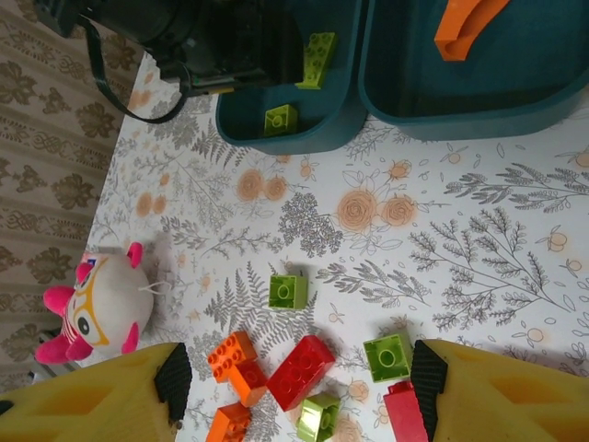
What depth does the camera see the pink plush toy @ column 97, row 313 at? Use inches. 16.7
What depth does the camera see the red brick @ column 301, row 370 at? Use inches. 12.6
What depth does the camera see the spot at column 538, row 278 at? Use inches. 10.0
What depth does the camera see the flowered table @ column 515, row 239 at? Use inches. 10.5
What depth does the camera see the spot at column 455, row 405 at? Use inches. 2.8
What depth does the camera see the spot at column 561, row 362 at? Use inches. 9.4
